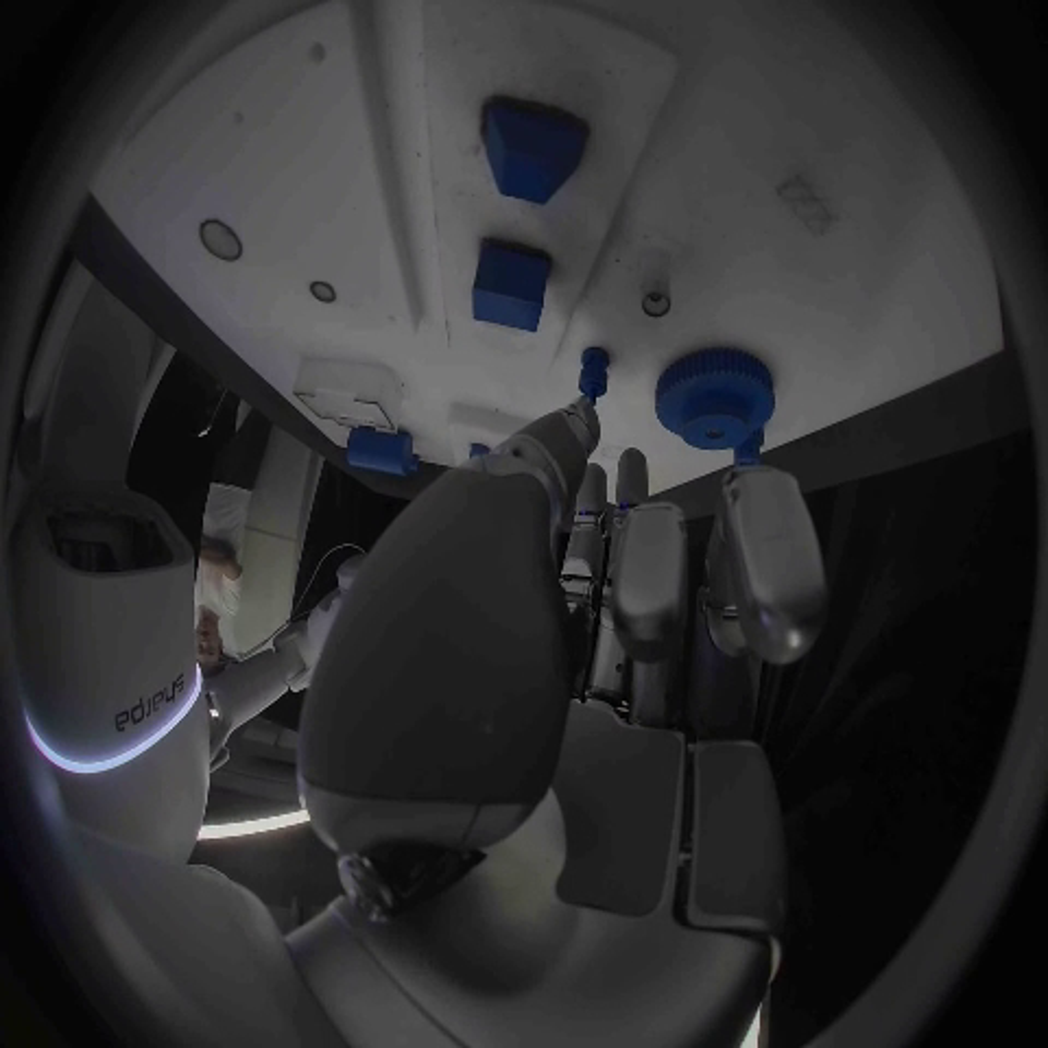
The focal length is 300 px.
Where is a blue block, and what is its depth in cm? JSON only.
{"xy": [511, 282], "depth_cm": 7.6}
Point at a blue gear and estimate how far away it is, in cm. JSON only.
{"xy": [710, 398], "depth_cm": 11.3}
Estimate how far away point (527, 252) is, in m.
0.077
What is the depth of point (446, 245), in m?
0.076
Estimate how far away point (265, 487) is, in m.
1.252
